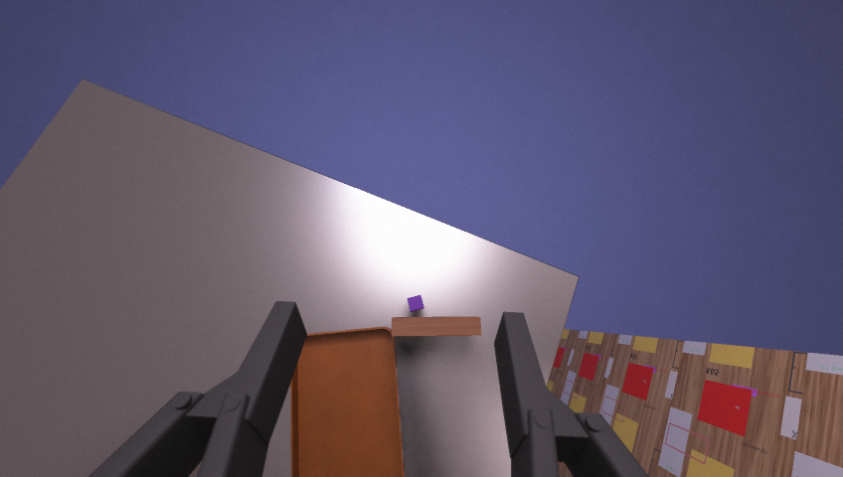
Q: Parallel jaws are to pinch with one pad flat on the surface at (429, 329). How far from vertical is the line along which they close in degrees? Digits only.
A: 0
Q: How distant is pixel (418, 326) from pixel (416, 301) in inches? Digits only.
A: 2
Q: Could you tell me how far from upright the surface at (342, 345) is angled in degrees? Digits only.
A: 90
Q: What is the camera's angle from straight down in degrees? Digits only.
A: 13
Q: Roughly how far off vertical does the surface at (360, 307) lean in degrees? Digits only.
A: 90
